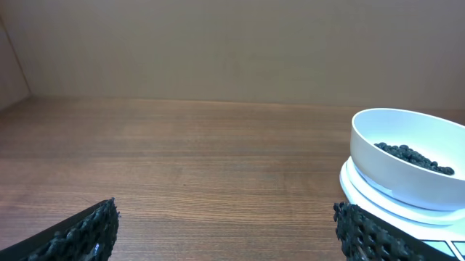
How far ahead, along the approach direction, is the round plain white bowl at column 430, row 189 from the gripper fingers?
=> 11.6cm
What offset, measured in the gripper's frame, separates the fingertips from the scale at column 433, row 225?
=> Right: 22.9cm / down: 14.2cm / forward: 12.1cm
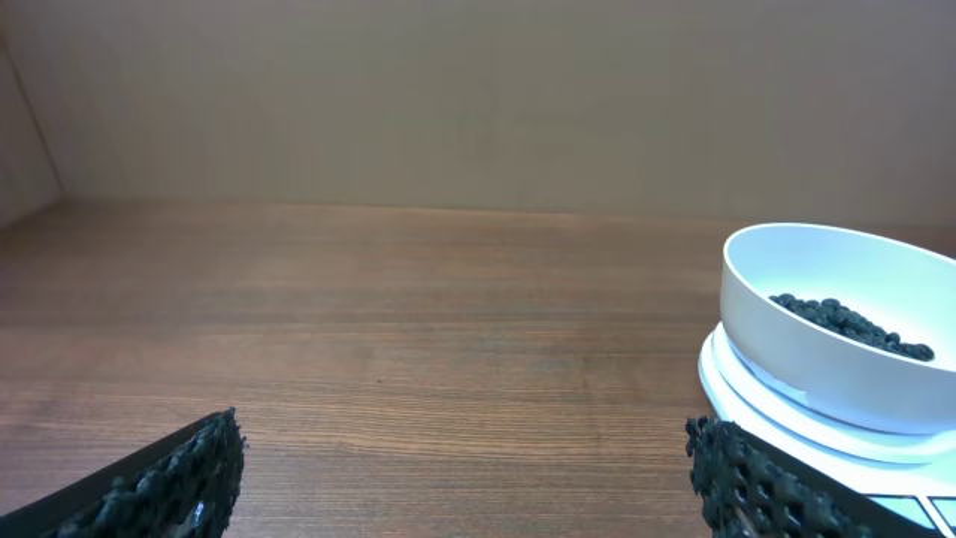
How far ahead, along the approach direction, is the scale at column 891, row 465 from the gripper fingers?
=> 12.1cm
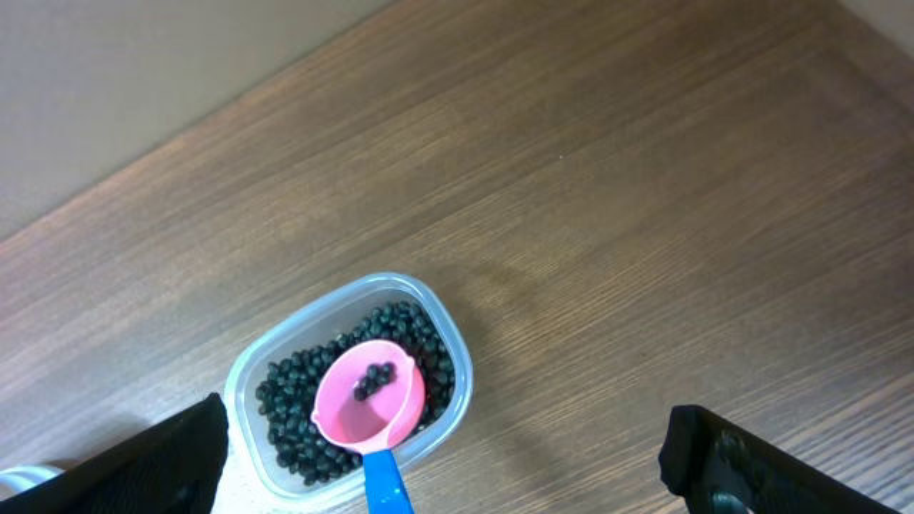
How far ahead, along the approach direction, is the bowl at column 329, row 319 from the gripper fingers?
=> 20.3cm
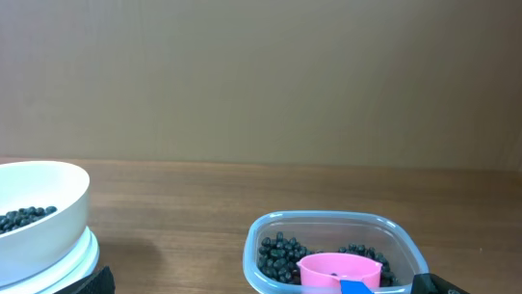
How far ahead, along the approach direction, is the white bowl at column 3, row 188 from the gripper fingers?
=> 24.5cm
